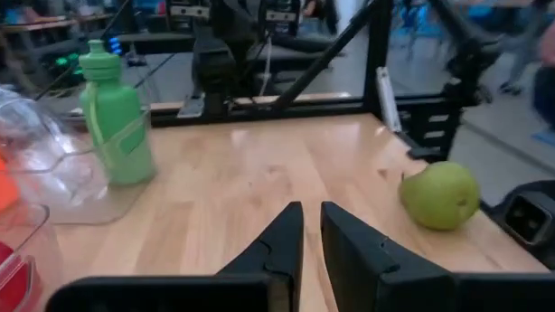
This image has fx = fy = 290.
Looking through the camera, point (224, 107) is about 65.8 cm away.
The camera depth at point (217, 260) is 31.6 cm.
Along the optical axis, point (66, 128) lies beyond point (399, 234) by 7.4 cm.
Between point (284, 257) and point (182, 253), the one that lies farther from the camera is point (182, 253).
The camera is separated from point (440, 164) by 33.8 cm.
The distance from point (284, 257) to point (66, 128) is 46.3 cm.
